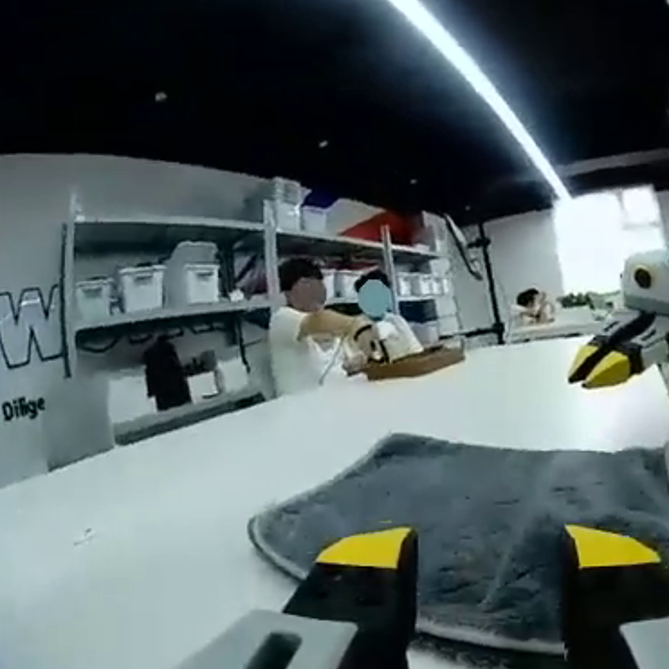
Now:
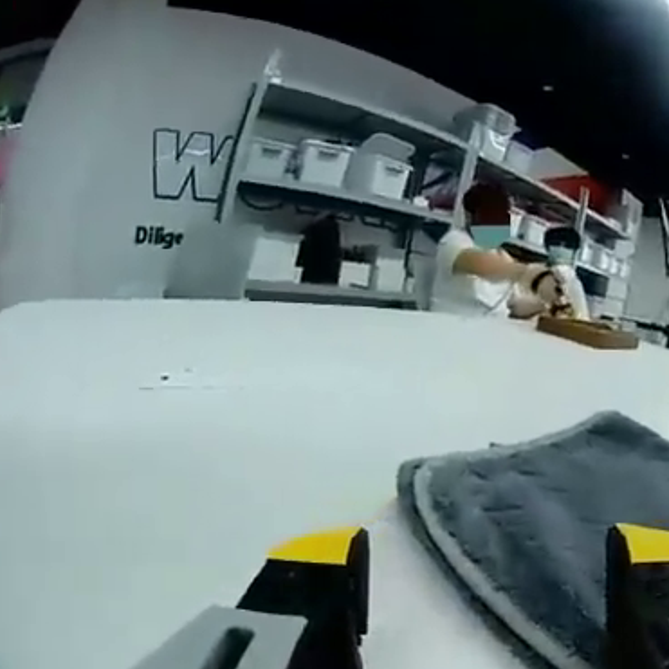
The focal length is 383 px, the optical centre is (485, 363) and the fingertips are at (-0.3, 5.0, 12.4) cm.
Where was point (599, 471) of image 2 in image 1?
[380, 482]
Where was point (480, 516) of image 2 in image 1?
[294, 537]
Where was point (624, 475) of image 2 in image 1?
[400, 478]
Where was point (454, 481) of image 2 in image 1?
[274, 520]
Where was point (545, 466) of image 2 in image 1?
[338, 492]
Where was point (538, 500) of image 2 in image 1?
[333, 518]
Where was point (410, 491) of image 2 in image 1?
[253, 536]
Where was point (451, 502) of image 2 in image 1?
[273, 532]
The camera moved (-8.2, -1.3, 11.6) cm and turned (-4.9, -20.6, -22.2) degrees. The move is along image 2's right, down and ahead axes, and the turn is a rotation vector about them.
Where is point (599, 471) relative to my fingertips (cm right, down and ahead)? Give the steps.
Same point in image 1: (380, 482)
Lens distortion: too large to triangulate
Depth by eye ≈ 25.1 cm
Right of the camera ≈ 7.9 cm
Down from the camera ≈ 7.5 cm
Offset = (right, down, depth) - fingertips = (7.9, 7.5, 25.1) - (-0.3, 5.0, 12.4) = (8.2, 2.5, 12.7) cm
Between the fingers? no
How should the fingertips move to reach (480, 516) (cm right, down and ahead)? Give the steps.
Same point in image 1: (294, 537)
Lens distortion: too large to triangulate
Depth by eye ≈ 17.9 cm
Right of the camera ≈ -0.2 cm
Down from the camera ≈ 7.6 cm
Offset = (right, down, depth) - fingertips = (-0.2, 7.6, 17.9) - (-0.3, 5.0, 12.4) = (0.1, 2.6, 5.5) cm
Between the fingers? no
